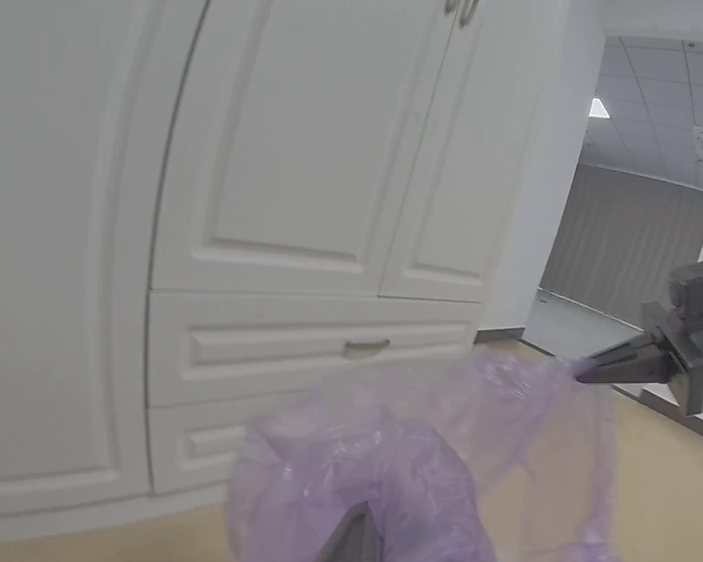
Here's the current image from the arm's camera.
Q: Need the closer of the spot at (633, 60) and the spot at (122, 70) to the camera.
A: Comparing the spot at (633, 60) with the spot at (122, 70), the nearer to the camera is the spot at (122, 70).
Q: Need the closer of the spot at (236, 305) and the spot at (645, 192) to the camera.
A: Comparing the spot at (236, 305) with the spot at (645, 192), the nearer to the camera is the spot at (236, 305).
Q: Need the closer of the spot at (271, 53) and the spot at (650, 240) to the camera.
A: Comparing the spot at (271, 53) with the spot at (650, 240), the nearer to the camera is the spot at (271, 53).
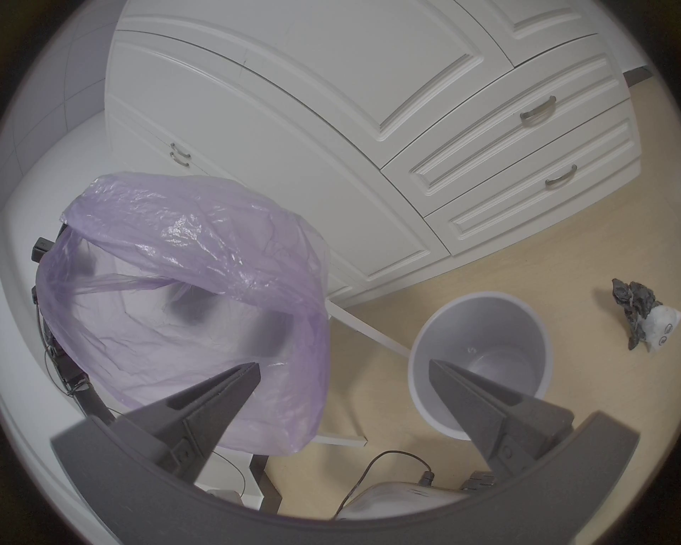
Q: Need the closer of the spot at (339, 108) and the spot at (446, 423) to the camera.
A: Comparing the spot at (339, 108) with the spot at (446, 423), the nearer to the camera is the spot at (446, 423).
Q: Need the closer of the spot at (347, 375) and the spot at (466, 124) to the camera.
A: Comparing the spot at (347, 375) with the spot at (466, 124), the nearer to the camera is the spot at (466, 124).
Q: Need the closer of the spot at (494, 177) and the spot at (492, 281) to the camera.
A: Comparing the spot at (494, 177) with the spot at (492, 281), the nearer to the camera is the spot at (494, 177).
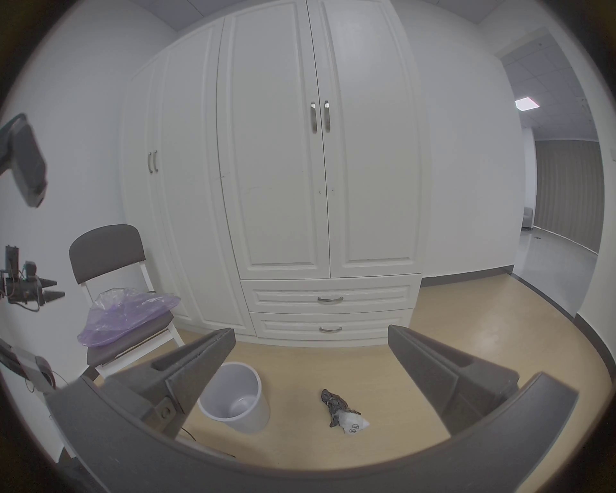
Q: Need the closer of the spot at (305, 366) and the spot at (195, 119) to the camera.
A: Comparing the spot at (305, 366) with the spot at (195, 119), the nearer to the camera is the spot at (195, 119).
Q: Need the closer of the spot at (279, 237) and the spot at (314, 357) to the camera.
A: Comparing the spot at (279, 237) with the spot at (314, 357), the nearer to the camera is the spot at (279, 237).
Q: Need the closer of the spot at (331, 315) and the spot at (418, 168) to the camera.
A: Comparing the spot at (331, 315) with the spot at (418, 168), the nearer to the camera is the spot at (418, 168).
